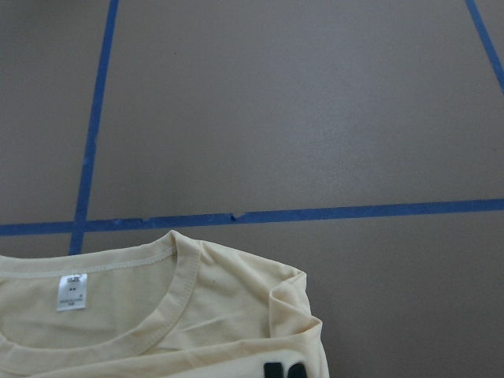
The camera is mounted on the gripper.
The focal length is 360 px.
### Would the label go between two walls 2 inches apart?
(a) No
(b) Yes
b

